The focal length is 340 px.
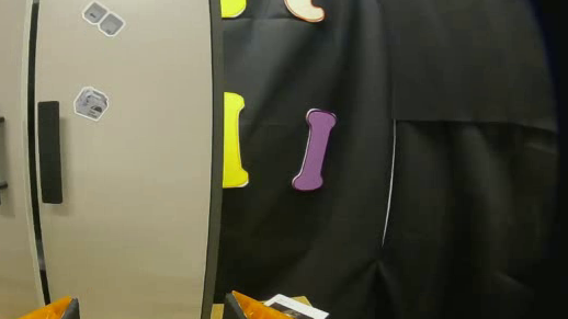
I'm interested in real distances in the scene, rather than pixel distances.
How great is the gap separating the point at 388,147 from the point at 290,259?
0.57 m

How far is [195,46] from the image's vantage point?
1.329ft

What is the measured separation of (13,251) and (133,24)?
1.384 ft

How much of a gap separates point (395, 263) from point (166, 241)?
0.99m

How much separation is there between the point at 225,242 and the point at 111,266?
2.010 feet

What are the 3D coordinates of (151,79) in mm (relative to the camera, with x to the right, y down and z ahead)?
(-159, -118, 385)

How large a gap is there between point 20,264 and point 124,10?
0.46m

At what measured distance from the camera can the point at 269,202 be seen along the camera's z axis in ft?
3.38

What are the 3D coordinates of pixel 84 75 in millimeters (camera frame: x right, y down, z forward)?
(-240, -130, 355)

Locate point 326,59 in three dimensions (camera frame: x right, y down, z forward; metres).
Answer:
(0.172, -0.367, 1.054)

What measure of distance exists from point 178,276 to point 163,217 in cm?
10.6

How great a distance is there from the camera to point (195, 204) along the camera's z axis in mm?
429

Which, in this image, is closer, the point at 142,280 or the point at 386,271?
the point at 142,280

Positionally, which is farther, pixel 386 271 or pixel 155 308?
pixel 386 271

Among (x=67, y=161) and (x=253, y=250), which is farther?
(x=253, y=250)

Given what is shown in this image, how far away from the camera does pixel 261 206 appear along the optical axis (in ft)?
3.35

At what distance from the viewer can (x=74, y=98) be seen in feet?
1.16

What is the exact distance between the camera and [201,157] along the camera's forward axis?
425mm

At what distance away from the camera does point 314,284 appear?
3.746 ft

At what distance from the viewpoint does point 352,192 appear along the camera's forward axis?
1134 mm

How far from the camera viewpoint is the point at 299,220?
3.544 feet
